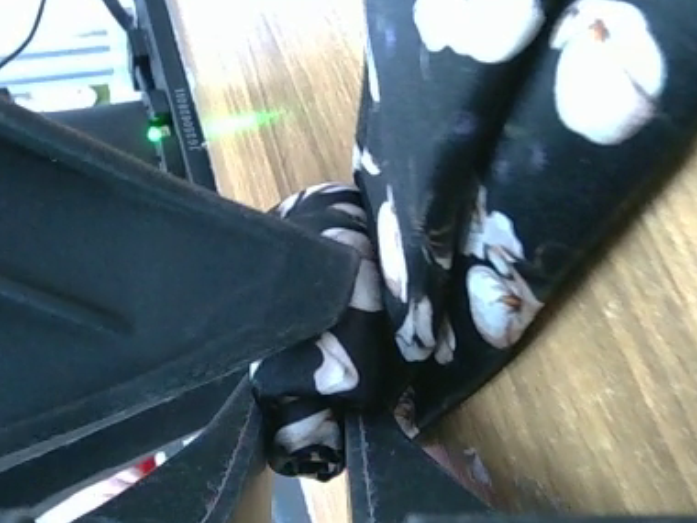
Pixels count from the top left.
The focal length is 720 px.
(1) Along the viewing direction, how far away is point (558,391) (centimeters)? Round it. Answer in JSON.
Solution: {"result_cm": 9}
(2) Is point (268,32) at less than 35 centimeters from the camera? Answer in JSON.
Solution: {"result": true}
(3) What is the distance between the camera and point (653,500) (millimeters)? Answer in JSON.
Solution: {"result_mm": 76}
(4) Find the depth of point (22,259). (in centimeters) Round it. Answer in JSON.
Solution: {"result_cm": 10}
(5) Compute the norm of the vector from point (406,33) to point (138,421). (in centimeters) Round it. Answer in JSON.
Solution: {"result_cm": 11}
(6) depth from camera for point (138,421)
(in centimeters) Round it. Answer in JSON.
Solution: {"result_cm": 15}
